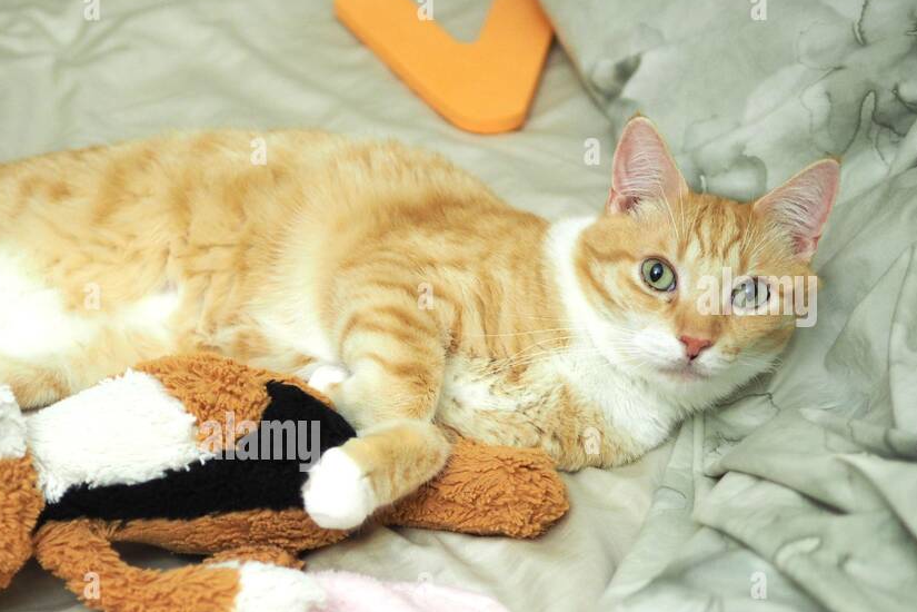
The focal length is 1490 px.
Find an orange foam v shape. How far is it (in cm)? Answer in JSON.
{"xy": [451, 62], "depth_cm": 90.3}
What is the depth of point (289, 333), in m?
0.78
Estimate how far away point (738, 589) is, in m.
0.57
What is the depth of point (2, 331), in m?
0.77
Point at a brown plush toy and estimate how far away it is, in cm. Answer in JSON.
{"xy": [131, 489], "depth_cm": 61.4}
